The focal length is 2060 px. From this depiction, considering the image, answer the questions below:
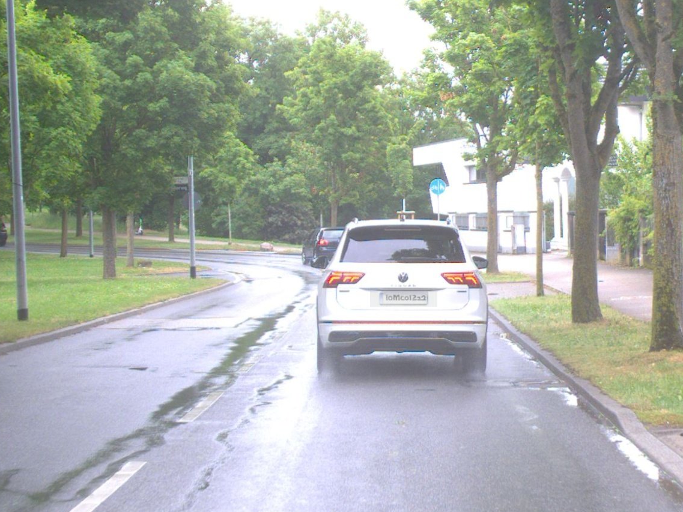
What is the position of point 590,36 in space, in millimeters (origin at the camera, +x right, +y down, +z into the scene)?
(3369, -2954, 27737)

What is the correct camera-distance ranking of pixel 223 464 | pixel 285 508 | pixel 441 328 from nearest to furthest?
pixel 285 508 < pixel 223 464 < pixel 441 328

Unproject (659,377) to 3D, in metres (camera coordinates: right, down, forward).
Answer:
(2.88, 1.09, 18.52)

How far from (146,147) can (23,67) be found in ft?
65.9

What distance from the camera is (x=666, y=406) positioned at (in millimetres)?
16171

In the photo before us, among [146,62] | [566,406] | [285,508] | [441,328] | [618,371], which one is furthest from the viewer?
[146,62]

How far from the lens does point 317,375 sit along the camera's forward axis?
20490 mm

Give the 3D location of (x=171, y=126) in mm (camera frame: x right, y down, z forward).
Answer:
(-4738, -3586, 57629)

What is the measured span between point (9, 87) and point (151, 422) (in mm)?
21739

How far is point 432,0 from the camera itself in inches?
2220

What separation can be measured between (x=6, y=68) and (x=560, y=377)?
18.6 metres

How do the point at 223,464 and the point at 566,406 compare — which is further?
the point at 566,406

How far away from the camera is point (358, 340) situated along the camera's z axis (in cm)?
2068

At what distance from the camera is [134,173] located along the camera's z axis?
194ft

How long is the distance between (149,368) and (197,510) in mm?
11068

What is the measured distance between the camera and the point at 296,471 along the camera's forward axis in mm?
12712

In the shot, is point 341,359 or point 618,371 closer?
point 618,371

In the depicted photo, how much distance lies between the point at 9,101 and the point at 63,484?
25303mm

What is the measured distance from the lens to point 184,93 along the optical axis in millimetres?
56939

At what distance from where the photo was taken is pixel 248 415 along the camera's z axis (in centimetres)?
1673

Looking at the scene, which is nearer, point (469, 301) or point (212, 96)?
point (469, 301)

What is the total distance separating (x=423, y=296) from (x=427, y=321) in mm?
252

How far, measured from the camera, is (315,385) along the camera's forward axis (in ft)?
63.9
